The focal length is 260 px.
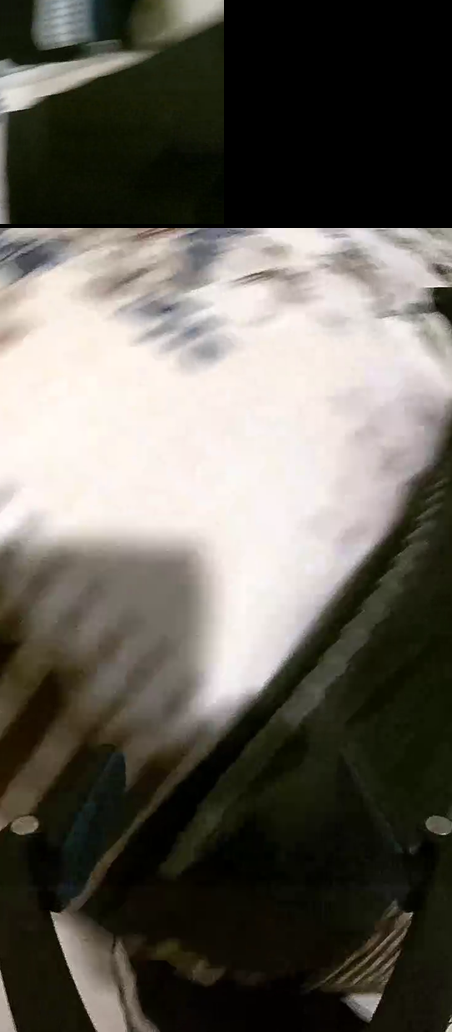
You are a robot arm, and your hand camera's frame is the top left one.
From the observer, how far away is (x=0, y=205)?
28.1 cm

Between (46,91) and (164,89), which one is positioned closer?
(164,89)

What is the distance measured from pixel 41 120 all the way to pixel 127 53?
0.109m

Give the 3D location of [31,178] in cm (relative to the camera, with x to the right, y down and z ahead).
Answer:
(-8.4, 6.6, 25.2)

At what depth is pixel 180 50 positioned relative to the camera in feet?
0.604

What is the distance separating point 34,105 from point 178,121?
15.3 cm

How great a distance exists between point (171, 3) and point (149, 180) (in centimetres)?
14.0

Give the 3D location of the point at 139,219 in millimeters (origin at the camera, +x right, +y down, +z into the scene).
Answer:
(21, 80, 179)

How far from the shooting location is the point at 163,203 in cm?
16.9

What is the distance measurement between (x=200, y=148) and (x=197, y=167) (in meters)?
0.013

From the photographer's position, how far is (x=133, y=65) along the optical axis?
0.202m

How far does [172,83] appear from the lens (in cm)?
18.0

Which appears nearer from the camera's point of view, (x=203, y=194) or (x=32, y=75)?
(x=203, y=194)

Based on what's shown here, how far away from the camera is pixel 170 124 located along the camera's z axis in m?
0.174

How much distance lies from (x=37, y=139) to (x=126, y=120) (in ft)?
0.343

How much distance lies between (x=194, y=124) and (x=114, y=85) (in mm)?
73

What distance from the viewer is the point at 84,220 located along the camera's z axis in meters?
0.211

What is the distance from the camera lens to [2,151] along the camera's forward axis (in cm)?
28.4

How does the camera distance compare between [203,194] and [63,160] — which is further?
[63,160]

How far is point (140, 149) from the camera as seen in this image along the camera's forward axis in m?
0.184

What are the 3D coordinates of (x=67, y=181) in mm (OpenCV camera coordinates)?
(-41, 62, 225)
